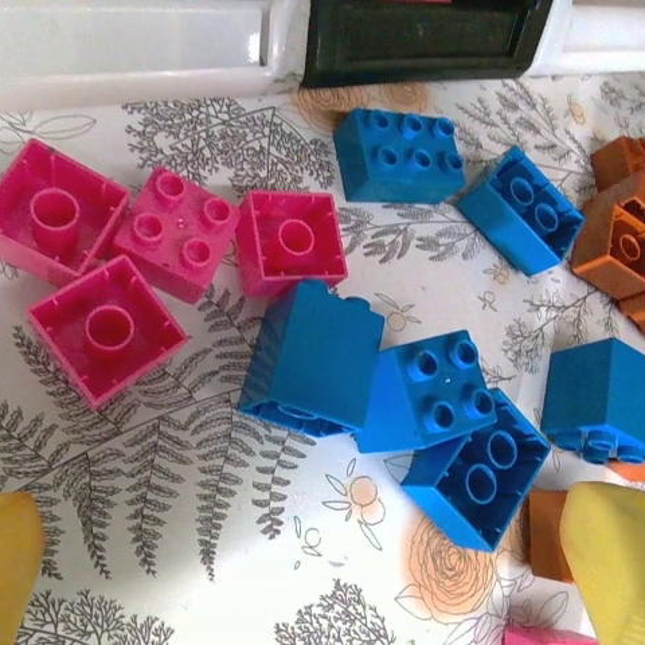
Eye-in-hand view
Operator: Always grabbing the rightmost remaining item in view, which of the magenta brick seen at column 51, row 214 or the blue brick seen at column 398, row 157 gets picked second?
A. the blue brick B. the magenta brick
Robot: B
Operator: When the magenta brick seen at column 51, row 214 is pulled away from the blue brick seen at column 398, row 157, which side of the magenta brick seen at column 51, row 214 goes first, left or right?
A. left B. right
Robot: A
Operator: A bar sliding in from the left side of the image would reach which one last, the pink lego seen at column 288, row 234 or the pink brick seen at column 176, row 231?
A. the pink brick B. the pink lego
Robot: B
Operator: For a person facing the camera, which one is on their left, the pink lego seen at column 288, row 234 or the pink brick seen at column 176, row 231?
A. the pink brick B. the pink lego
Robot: B
